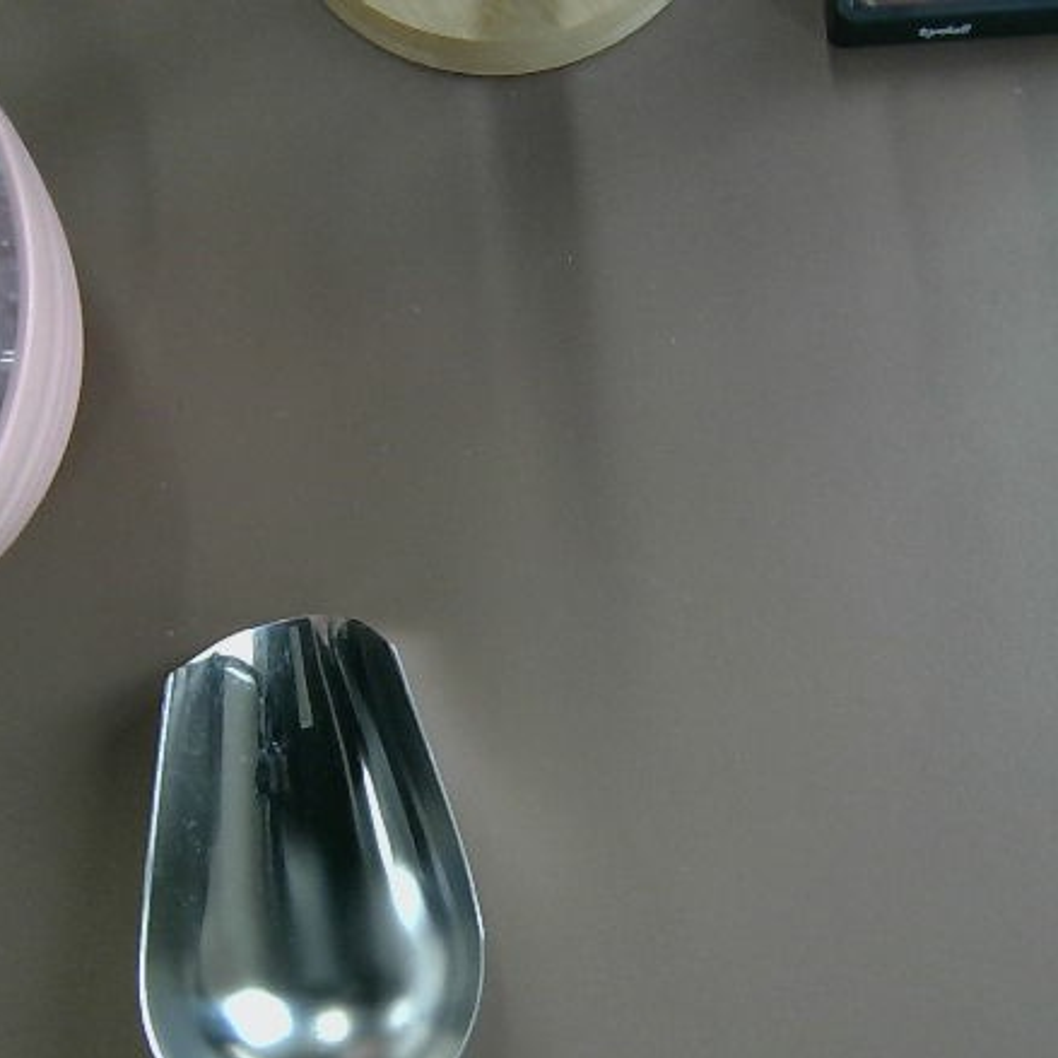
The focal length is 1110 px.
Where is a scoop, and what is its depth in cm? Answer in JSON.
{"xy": [309, 904], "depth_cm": 32.0}
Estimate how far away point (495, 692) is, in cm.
34.9
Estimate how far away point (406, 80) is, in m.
0.354
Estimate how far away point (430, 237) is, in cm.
35.2
